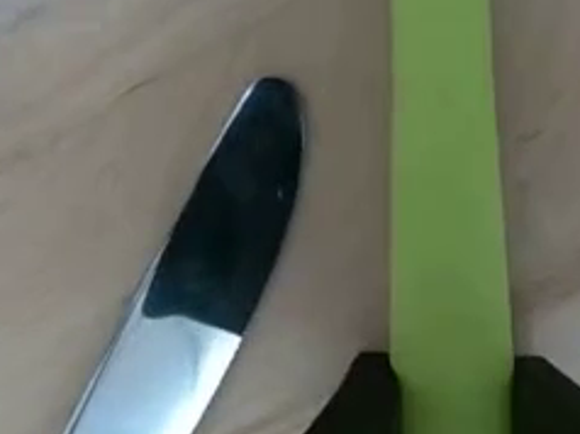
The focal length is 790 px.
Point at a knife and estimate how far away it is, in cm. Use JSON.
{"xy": [164, 359], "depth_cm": 7.6}
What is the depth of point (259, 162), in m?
0.070
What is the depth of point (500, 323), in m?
0.076
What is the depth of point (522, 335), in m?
0.079
